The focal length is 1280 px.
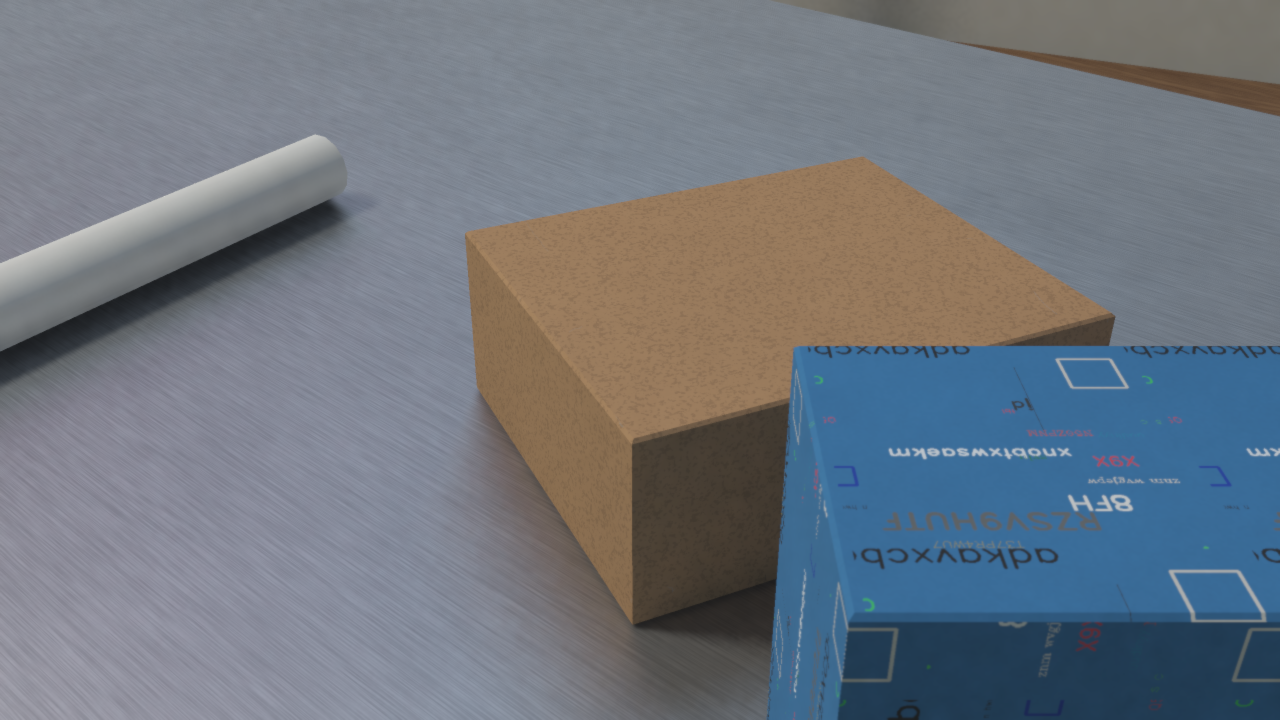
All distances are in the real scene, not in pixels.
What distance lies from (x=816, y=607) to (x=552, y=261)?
171mm

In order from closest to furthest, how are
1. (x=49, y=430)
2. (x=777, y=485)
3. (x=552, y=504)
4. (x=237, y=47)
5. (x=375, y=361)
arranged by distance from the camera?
(x=777, y=485) → (x=552, y=504) → (x=49, y=430) → (x=375, y=361) → (x=237, y=47)

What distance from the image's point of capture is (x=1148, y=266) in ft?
1.486

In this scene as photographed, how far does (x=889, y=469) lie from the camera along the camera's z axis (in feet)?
0.612

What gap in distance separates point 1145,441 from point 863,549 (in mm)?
53

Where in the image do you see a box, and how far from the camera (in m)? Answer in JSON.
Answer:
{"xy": [701, 342], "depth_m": 0.304}

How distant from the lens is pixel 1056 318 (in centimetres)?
31.4

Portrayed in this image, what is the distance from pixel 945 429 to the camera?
0.195m

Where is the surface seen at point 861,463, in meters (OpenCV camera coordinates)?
(0.032, 0.015, 0.188)

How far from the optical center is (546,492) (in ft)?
1.111

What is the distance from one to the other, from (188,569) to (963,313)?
0.201 meters

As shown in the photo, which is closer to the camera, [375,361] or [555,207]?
[375,361]

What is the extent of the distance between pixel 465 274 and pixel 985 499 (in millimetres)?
293

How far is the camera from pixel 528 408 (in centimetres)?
33.7

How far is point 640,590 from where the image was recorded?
0.958 ft

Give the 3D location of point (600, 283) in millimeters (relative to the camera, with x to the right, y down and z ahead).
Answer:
(-10, -20, 330)

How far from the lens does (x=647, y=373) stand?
29.3 centimetres

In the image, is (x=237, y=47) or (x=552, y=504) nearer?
(x=552, y=504)
